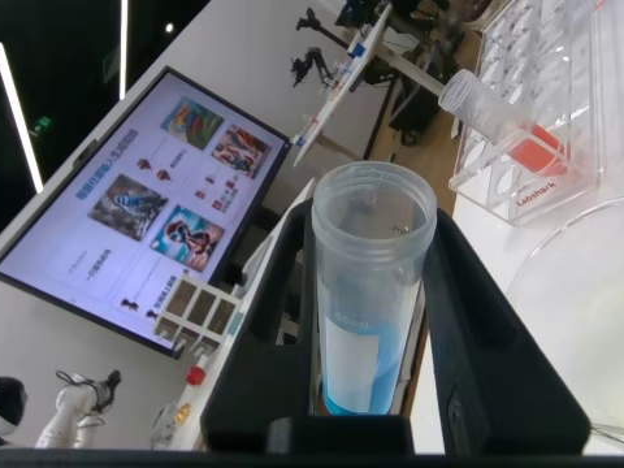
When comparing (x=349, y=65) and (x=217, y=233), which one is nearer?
(x=349, y=65)

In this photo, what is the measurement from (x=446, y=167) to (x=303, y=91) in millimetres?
2037

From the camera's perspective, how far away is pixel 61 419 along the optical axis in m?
1.21

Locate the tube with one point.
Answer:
[369, 312]

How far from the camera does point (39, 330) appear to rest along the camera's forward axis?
2.69 meters

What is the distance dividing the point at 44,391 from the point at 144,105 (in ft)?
6.57

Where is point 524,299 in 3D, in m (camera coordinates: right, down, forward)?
(0.158, 0.049, 0.304)

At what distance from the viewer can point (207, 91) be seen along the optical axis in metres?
3.38

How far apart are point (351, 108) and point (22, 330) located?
3486 mm

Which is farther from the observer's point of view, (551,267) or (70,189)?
(70,189)

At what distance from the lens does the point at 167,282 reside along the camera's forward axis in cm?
276.2

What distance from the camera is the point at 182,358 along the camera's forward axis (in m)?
2.94

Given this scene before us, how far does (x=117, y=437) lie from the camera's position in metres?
2.67

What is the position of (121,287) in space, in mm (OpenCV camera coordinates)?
(-1175, 333, 2640)

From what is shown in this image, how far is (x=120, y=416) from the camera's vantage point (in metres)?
2.71

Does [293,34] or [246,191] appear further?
[293,34]

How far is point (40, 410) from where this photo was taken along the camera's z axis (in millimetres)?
2565

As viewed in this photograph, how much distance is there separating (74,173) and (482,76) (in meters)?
2.88
